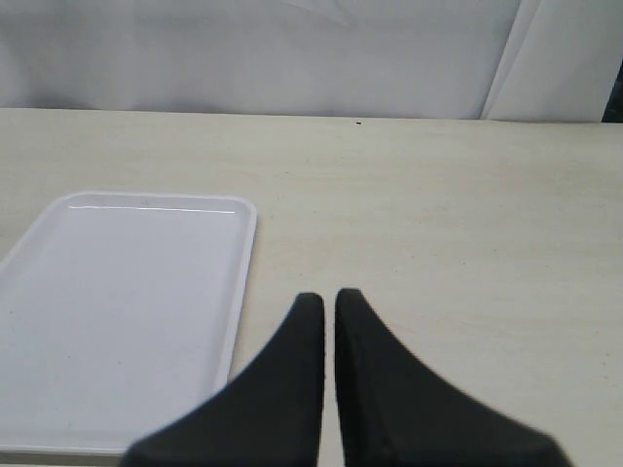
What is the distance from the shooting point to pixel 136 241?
424 millimetres

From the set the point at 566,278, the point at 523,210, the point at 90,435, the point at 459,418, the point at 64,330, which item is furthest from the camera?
the point at 523,210

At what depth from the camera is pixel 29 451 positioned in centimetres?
26.0

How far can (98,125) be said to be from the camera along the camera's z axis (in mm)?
620

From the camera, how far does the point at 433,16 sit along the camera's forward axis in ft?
2.01

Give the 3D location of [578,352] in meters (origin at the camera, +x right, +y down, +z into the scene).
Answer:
(0.190, 0.098, 0.343)

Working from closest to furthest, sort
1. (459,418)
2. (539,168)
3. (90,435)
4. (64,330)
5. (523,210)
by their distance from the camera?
(459,418) < (90,435) < (64,330) < (523,210) < (539,168)

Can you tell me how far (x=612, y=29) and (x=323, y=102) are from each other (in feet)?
1.24

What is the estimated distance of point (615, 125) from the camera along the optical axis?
26.66 inches

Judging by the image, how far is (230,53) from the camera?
0.63m

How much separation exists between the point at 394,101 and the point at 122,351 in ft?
1.61

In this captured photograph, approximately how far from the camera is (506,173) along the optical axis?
0.56 metres

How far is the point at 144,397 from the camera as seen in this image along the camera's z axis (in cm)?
29.5

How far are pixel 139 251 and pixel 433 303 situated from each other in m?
0.25

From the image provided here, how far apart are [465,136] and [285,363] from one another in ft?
1.98

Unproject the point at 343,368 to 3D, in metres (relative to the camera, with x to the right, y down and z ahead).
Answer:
(0.007, 0.032, 0.099)

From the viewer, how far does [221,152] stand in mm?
573

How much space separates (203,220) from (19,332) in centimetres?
17.3

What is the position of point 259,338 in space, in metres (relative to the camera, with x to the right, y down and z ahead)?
(-0.036, 0.088, 0.340)

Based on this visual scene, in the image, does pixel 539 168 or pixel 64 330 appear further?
pixel 539 168

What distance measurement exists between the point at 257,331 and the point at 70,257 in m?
0.18

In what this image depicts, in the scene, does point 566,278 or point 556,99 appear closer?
point 566,278

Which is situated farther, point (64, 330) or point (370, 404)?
point (64, 330)
